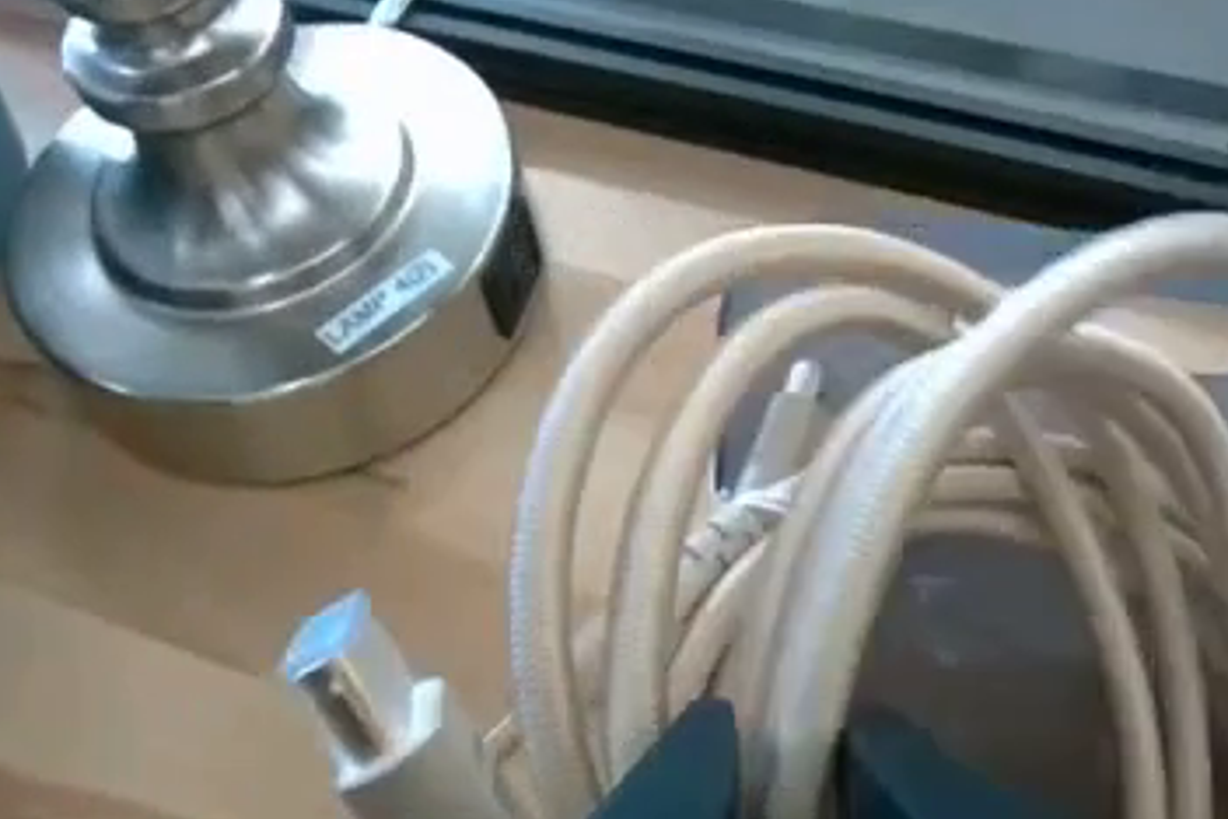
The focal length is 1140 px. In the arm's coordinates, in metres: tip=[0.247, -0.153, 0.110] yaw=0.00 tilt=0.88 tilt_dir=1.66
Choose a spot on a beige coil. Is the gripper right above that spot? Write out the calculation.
Beige coil: pixel (792, 768)
Going straight down, the gripper lands at: (812, 764)
Offset right in the image ≈ -0.001 m
Offset up in the image ≈ -0.004 m
Image right, in the arm's axes = (cos(yaw), sin(yaw)) = (cos(0.00), sin(0.00)) = (1.000, 0.000)
Image up, in the arm's axes = (-sin(yaw), cos(yaw)) = (0.000, 1.000)
Move = offset right · image right + offset up · image up = -0.001 · (1.000, 0.000) + (-0.004) · (0.000, 1.000) = (-0.001, -0.004) m
Goal = tip + move = (0.247, -0.153) + (-0.001, -0.004) = (0.246, -0.157) m
Length of the move = √((-0.001)² + (-0.004)²) = 0.004 m
Lined up (within 0.02 m)? 0.004 < 0.02, so yes
